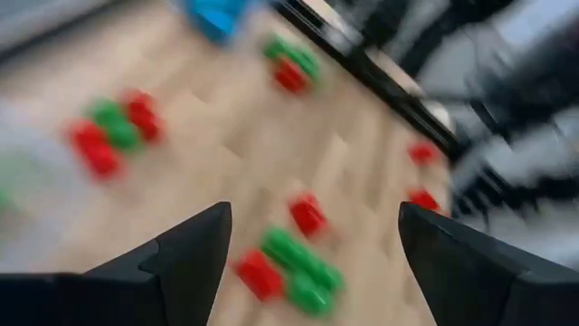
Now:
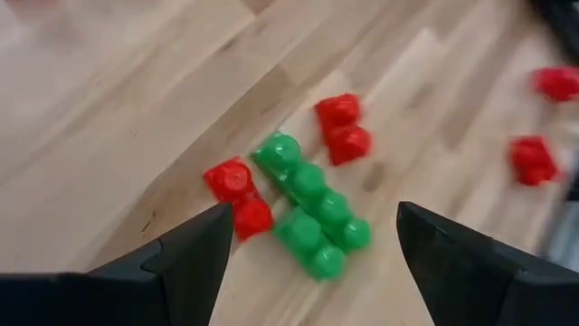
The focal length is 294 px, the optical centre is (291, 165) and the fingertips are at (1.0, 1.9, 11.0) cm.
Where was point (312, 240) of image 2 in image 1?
[309, 287]
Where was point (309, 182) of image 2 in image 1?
[298, 251]
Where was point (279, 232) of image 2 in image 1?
[286, 289]
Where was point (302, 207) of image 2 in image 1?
[297, 269]
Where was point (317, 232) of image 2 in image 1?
[310, 281]
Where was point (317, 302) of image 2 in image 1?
out of view
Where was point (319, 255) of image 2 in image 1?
[314, 297]
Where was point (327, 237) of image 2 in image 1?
[317, 284]
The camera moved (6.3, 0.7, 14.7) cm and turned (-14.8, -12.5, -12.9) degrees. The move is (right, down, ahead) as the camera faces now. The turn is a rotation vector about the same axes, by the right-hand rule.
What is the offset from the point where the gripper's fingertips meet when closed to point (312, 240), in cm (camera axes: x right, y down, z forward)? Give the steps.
Match in image 1: (309, 287)
Lens distortion: small
Without the rotation = (309, 287) rotated by (14.8, 12.5, 12.9) degrees = (353, 215)
Parallax in x = 353 - 312 = 41 px
Pixels from centre = 353 - 291 = 62 px
Depth = (focal length * move right - pixels from centre * move ahead) / parallax = (294 * 6.3 - 62 * 14.7) / 41 = (1852.2 - 911.4) / 41 = 940.8 / 41 = 22.9 cm
Right of the camera = (x - centre x) * depth / focal length = (312 - 291) * 22.9 / 294 = 1.6 cm
Down from the camera = (y - centre y) * depth / focal length = (240 - 165) * 22.9 / 294 = 5.8 cm
From the fingertips = (right, down, depth) - fingertips = (1.6, 5.8, 22.9) - (1.0, 1.9, 11.0) = (0.6, 3.9, 11.9) cm
Would closing now pinch that exact spot? no
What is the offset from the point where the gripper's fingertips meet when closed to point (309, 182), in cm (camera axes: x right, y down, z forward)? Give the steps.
Match in image 1: (298, 251)
Lens distortion: small
Without the rotation = (298, 251) rotated by (14.8, 12.5, 12.9) degrees = (351, 181)
Parallax in x = 351 - 309 = 42 px
Pixels from centre = 351 - 291 = 60 px
Depth = (focal length * move right - pixels from centre * move ahead) / parallax = (294 * 6.3 - 60 * 14.7) / 42 = (1852.2 - 882) / 42 = 970.2 / 42 = 23.1 cm
Right of the camera = (x - centre x) * depth / focal length = (309 - 291) * 23.1 / 294 = 1.4 cm
Down from the camera = (y - centre y) * depth / focal length = (182 - 165) * 23.1 / 294 = 1.3 cm
From the fingertips = (right, down, depth) - fingertips = (1.4, 1.3, 23.1) - (1.0, 1.9, 11.0) = (0.4, -0.6, 12.1) cm
Would closing now pinch that exact spot? no
